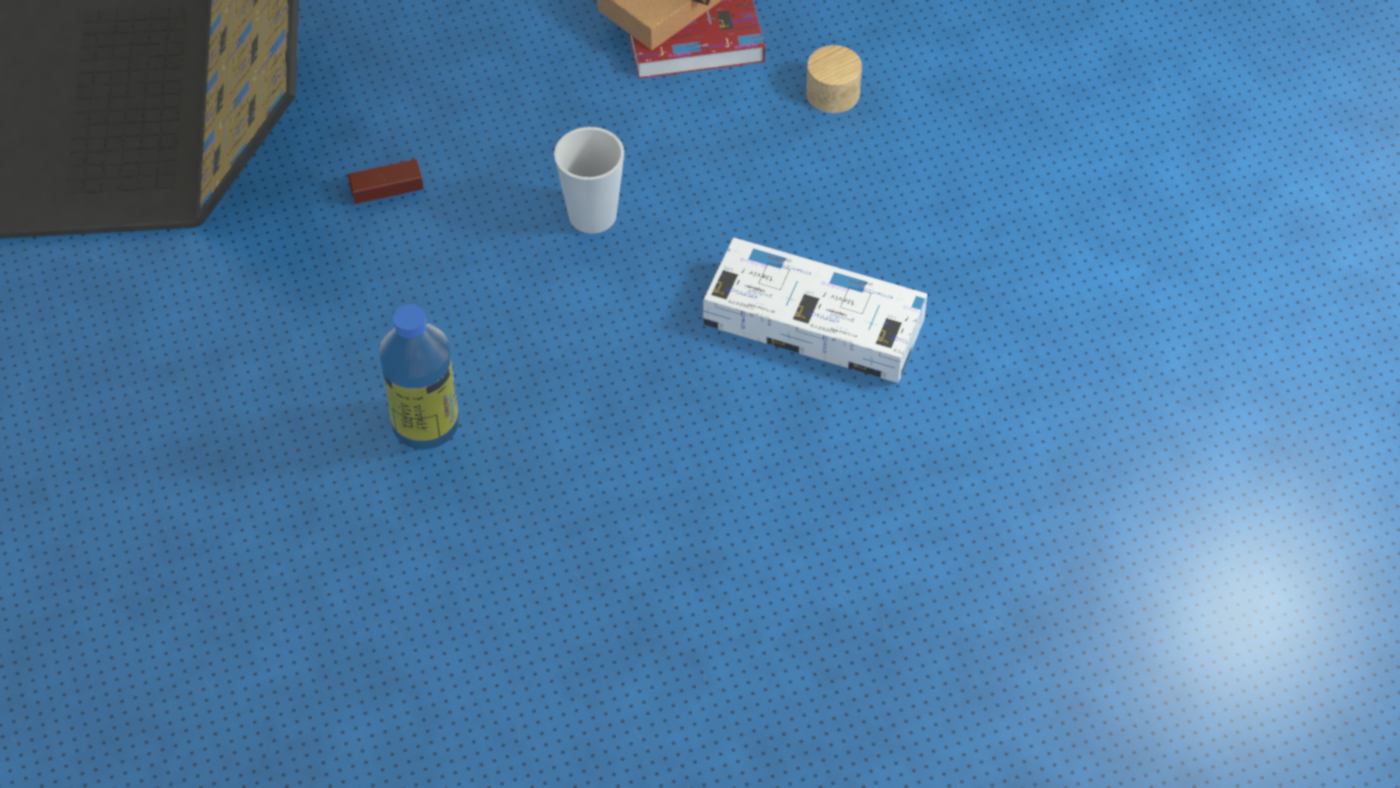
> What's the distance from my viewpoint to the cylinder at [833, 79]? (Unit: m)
2.65
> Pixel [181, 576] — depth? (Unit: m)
2.34
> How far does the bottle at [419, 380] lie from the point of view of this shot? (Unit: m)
2.34
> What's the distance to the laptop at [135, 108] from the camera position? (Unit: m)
2.67
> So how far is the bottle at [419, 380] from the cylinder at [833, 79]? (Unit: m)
0.60
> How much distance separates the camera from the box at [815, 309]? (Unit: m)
2.47
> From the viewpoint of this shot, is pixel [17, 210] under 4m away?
yes
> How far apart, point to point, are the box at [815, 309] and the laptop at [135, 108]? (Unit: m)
0.77
